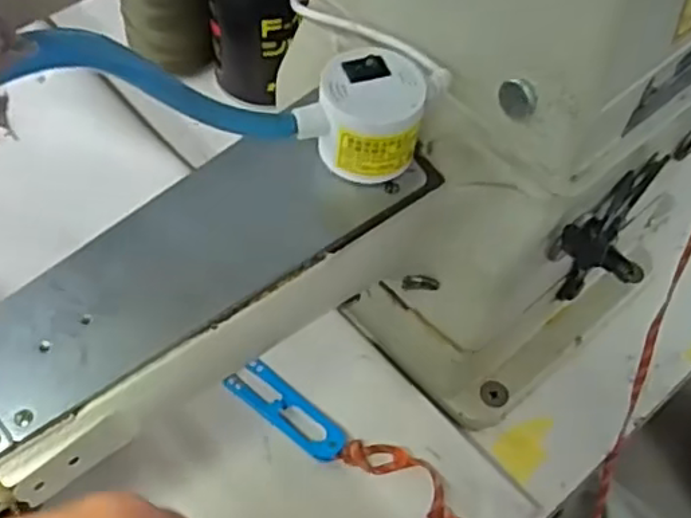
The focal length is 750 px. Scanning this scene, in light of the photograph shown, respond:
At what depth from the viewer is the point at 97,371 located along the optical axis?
23.0 centimetres

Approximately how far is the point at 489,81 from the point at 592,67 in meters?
0.044

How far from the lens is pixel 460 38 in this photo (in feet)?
0.940

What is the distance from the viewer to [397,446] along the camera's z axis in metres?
0.354

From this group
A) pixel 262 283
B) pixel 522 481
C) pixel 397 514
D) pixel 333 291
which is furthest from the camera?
pixel 522 481

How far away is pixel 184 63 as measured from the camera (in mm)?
521

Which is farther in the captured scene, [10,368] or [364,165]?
[364,165]

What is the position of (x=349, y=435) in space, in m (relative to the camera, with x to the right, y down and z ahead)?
(0.002, 0.089, 0.363)

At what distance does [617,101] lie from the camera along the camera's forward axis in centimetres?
27.0

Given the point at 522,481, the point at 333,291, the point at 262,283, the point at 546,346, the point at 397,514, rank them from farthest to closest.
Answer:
the point at 546,346 > the point at 522,481 > the point at 397,514 > the point at 333,291 > the point at 262,283

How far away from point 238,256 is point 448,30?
11.5cm

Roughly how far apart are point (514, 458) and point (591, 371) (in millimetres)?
68

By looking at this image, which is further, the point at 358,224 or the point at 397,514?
the point at 397,514

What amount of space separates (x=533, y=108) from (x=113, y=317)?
0.161m

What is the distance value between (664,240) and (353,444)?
0.829 ft

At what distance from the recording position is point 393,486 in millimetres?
343

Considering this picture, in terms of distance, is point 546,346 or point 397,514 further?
point 546,346

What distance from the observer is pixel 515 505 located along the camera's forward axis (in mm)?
351

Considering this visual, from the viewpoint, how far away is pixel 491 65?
0.279 meters

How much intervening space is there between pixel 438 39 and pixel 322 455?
189mm

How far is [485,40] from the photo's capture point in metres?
0.278

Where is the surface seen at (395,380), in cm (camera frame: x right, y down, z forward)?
(2.5, 6.4, 38.1)

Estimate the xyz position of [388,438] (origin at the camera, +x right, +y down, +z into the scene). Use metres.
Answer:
(0.021, 0.090, 0.361)
